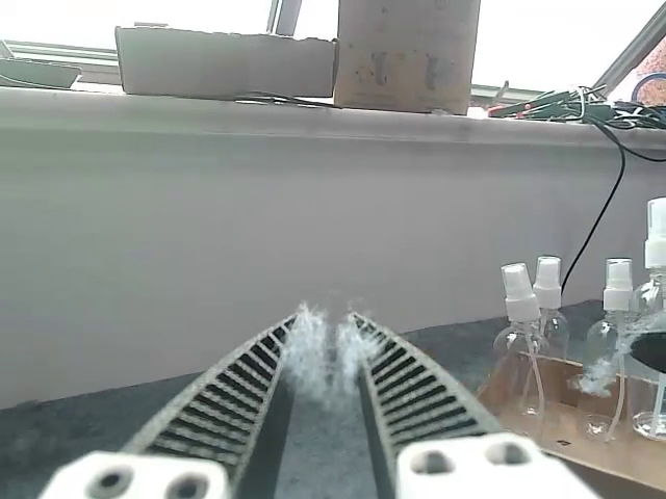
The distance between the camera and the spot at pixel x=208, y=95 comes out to 41.2 centimetres.
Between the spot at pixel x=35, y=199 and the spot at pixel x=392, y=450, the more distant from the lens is the spot at pixel x=35, y=199.
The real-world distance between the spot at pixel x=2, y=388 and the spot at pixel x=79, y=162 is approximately 20.7 centimetres.
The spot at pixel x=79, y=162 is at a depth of 40.1 centimetres.
